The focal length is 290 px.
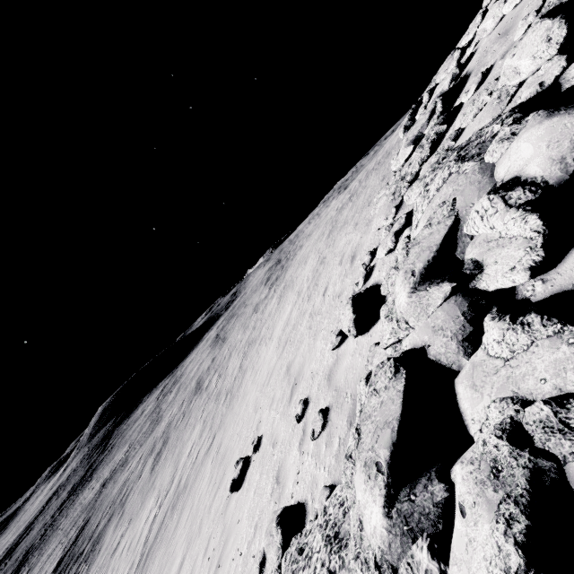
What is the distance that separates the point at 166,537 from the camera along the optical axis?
570 inches

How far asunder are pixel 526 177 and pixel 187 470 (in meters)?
22.0

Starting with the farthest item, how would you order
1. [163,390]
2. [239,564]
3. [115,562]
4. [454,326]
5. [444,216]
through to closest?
[163,390] → [115,562] → [239,564] → [444,216] → [454,326]

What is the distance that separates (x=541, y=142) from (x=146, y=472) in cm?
3724

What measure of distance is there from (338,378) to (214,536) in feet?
22.3

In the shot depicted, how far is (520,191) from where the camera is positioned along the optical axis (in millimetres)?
2477

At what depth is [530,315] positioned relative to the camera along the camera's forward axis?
6.17ft

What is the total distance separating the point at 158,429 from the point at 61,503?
114ft

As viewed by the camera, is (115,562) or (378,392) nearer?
(378,392)

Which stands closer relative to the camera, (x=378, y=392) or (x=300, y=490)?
(x=378, y=392)

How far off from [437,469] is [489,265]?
1.74 m

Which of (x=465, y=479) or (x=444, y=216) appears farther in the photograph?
(x=444, y=216)

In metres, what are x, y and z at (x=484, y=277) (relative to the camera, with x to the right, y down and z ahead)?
(1.77, -0.08, 2.57)

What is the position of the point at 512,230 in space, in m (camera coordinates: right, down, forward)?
(1.91, -0.48, 2.43)

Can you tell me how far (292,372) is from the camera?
8.84m

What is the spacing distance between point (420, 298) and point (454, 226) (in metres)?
0.91

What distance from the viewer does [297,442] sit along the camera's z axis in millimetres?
5660

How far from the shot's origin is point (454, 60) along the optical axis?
32.4 feet

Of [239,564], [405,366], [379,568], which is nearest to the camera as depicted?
[379,568]

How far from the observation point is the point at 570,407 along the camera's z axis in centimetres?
144

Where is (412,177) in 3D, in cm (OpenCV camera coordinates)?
(295, -259, 677)

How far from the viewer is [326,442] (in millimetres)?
4402

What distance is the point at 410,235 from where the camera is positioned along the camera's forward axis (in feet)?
16.7
